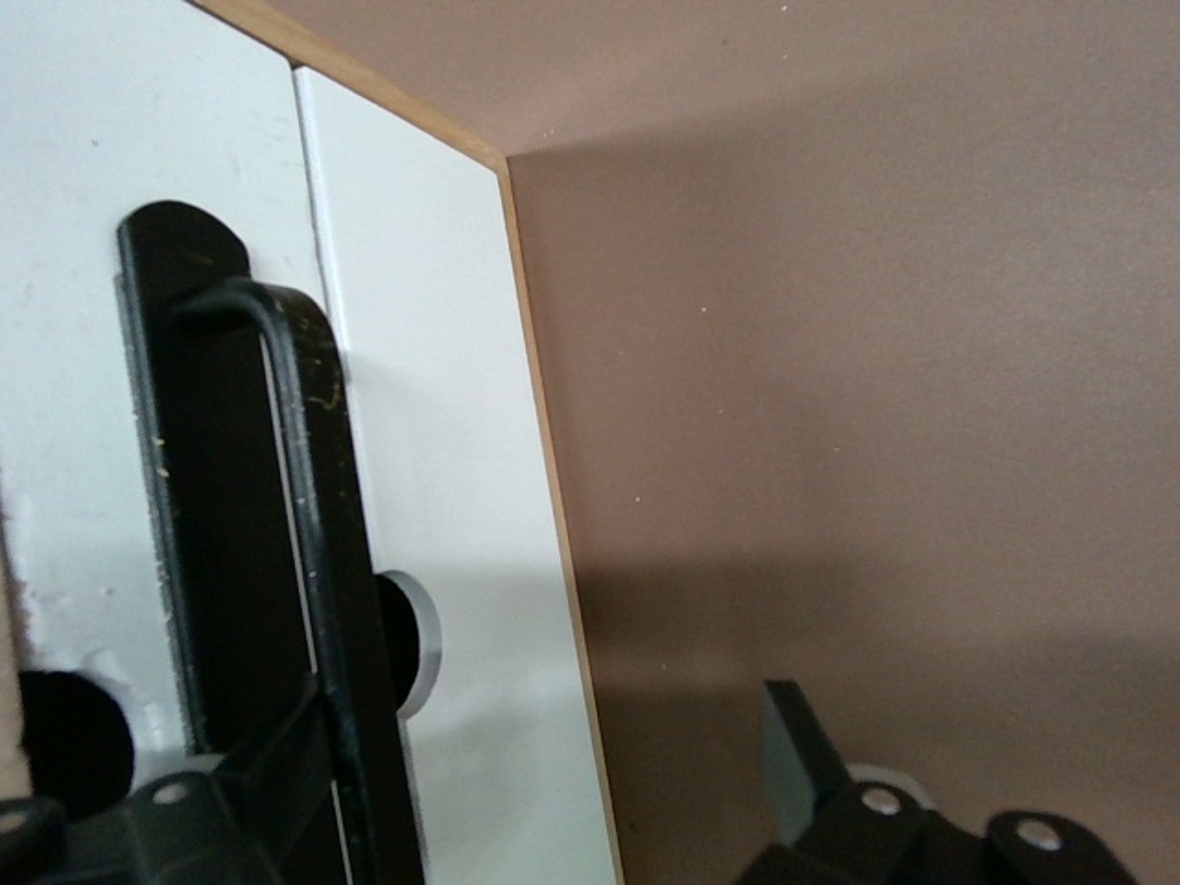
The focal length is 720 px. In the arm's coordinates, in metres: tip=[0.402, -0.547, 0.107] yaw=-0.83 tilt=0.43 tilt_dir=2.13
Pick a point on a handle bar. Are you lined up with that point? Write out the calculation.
Handle bar: at (316, 533)
Where the gripper would land: (697, 607)
Offset right in the image ~ -0.023 m
Offset up in the image ~ 0.048 m
Image right, in the arm's axes = (cos(yaw), sin(yaw)) = (cos(-0.83), sin(-0.83)) = (0.675, -0.738)
Image up, in the arm's axes = (-sin(yaw), cos(yaw)) = (0.738, 0.675)
Move = offset right * image right + offset up * image up = -0.023 * (0.675, -0.738) + 0.048 * (0.738, 0.675) = (0.020, 0.049) m
Target = tip + move = (0.402, -0.547) + (0.020, 0.049) = (0.422, -0.498) m
Distance to move = sqrt(0.020**2 + 0.049**2) = 0.053 m
Lined up (within 0.02 m)? 0.053 >= 0.02, so no
